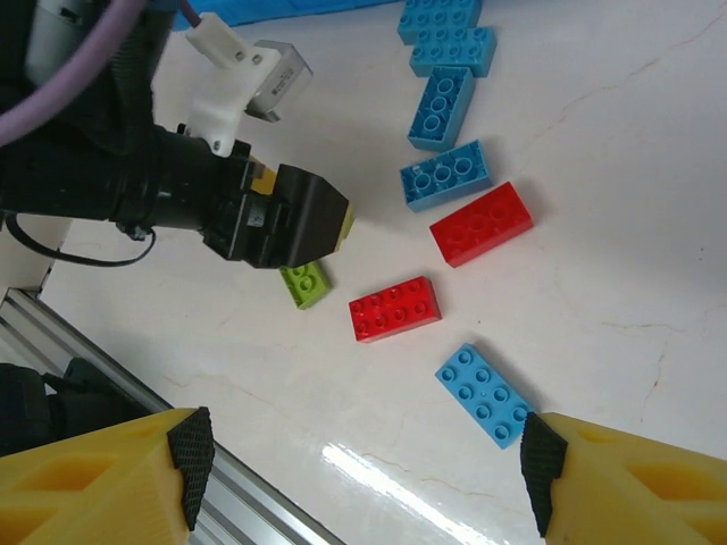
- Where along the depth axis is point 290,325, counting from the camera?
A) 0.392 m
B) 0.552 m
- A)
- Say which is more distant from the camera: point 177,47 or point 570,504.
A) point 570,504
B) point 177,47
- B)
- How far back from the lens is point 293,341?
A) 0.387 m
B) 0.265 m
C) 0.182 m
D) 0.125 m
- A)
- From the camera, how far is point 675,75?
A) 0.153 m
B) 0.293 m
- B)
